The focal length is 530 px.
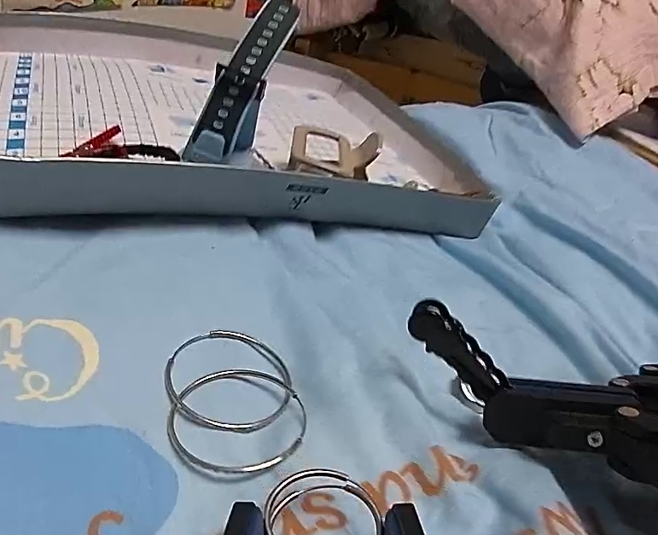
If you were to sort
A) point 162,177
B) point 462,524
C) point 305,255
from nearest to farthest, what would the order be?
point 462,524 → point 162,177 → point 305,255

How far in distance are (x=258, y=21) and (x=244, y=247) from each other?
4.49 inches

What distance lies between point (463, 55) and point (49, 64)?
0.711m

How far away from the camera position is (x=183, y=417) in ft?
0.514

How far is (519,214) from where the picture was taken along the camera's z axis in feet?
1.283

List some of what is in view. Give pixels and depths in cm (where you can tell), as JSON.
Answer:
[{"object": "red clip", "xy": [93, 142], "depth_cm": 26.2}, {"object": "grey tray", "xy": [195, 201], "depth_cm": 24.7}, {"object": "beige clip", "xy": [332, 154]}, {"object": "blue watch strap", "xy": [242, 73], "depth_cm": 23.6}, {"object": "pink cloth", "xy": [528, 5], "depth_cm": 60.5}]

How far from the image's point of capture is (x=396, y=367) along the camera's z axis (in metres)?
0.198

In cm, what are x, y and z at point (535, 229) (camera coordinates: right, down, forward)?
(15.2, -3.3, 37.1)

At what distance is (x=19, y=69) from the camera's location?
1.037ft

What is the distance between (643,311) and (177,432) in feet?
0.892

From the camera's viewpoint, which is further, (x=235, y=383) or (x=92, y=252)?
(x=92, y=252)

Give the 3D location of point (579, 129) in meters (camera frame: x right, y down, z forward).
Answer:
(0.278, -0.169, 0.535)

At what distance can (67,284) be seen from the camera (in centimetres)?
19.0

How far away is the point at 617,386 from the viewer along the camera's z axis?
0.158 meters

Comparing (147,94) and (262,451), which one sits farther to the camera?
(147,94)

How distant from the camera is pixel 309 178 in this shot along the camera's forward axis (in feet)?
0.877

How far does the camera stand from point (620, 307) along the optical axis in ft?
0.918

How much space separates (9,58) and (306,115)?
0.249 meters
